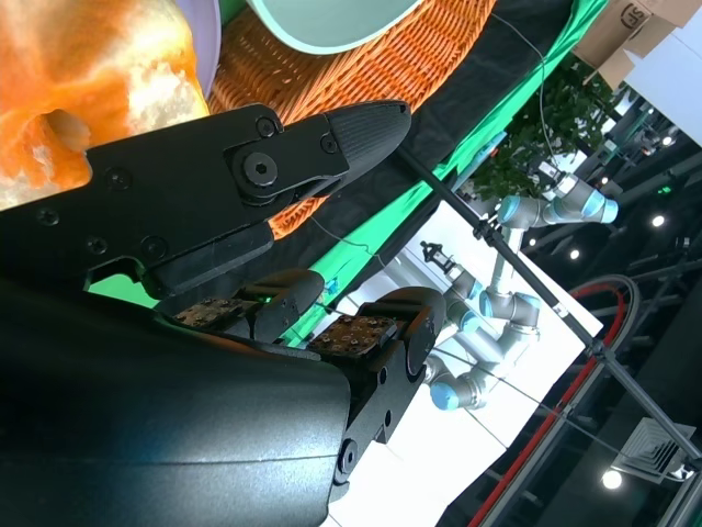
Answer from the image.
The distance from the camera to the spot at column 555, row 471 is 2.353 m.
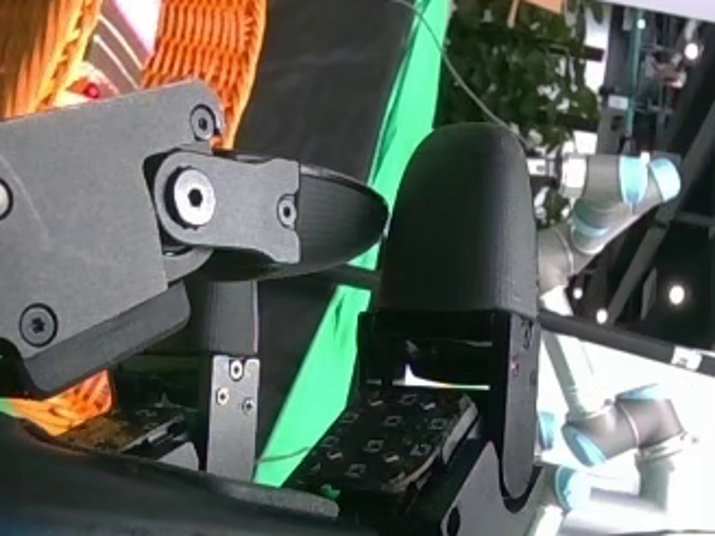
The distance from the camera to the spot at column 626, row 371 is 1.452 m.
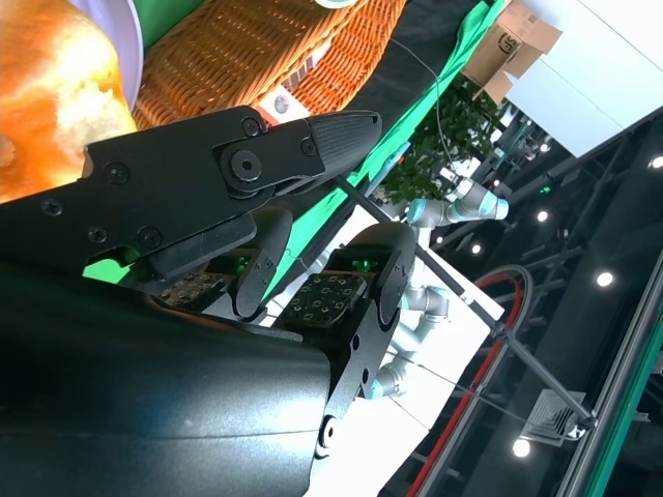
The distance from the camera to the spot at column 144, row 32 is 0.245 m.
